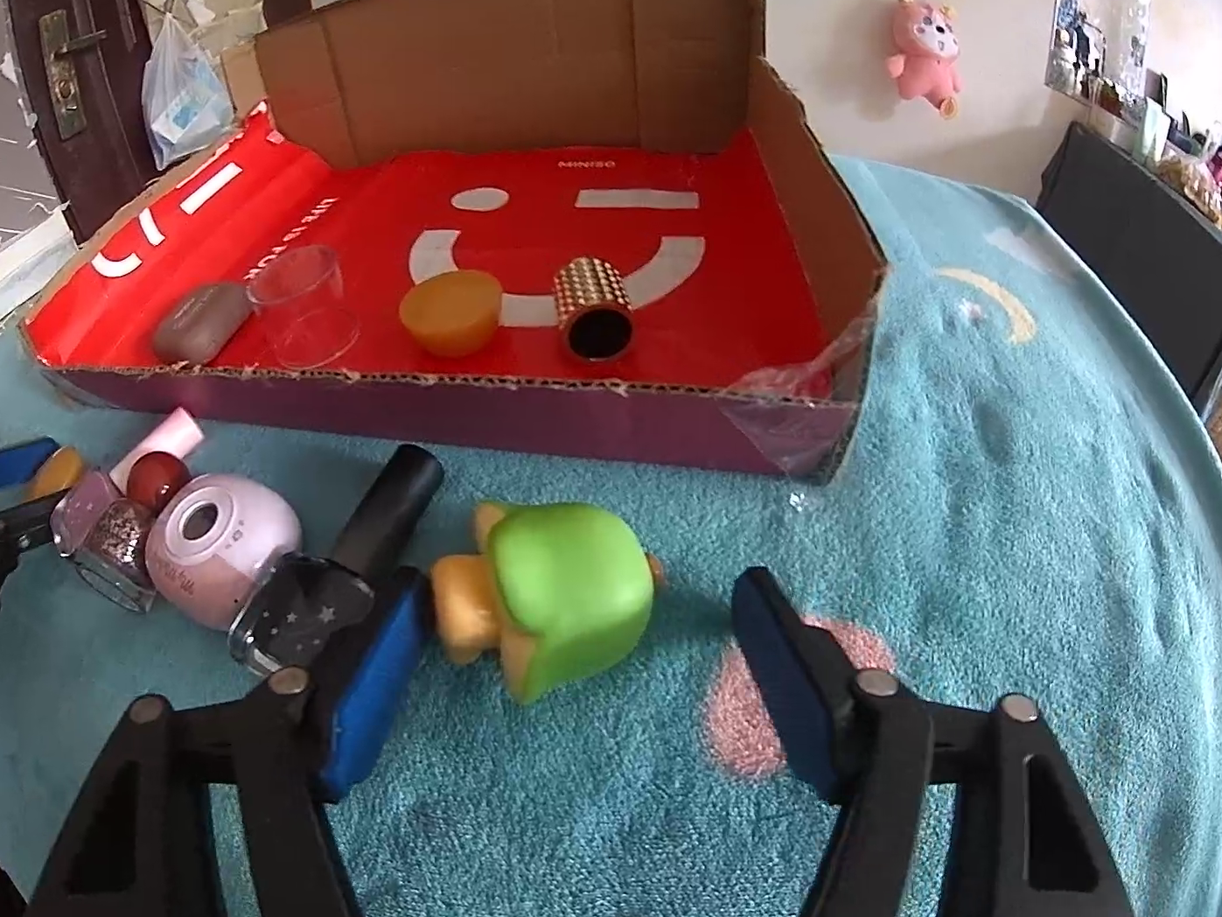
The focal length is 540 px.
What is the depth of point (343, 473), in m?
0.159
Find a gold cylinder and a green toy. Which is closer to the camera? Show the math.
Gold cylinder: pixel (594, 309), depth ≈ 16.3 cm
Green toy: pixel (560, 581), depth ≈ 10.0 cm
Compare the depths: 10.0 < 16.3
Closer to the camera: green toy
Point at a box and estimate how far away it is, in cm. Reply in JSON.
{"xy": [604, 95], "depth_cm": 28.8}
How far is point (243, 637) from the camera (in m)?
0.104
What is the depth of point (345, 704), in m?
0.070
